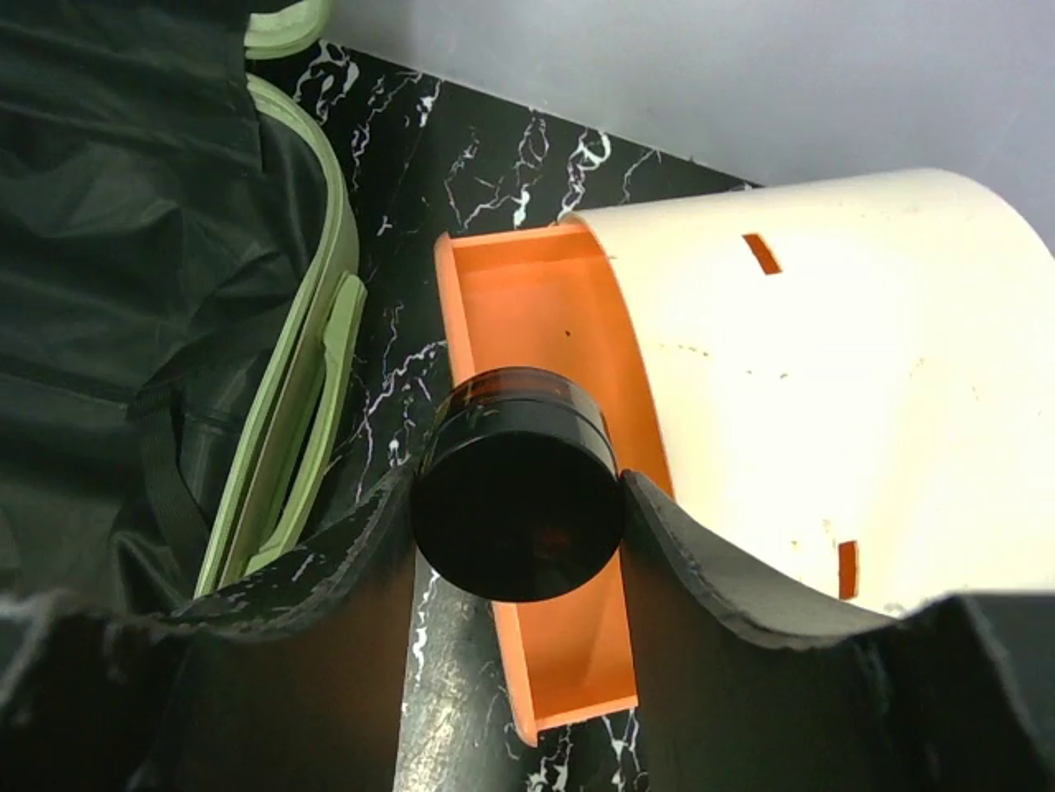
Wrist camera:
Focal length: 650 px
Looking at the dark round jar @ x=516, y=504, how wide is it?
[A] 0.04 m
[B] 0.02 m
A
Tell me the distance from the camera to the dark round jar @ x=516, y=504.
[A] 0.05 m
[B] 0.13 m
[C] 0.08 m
B
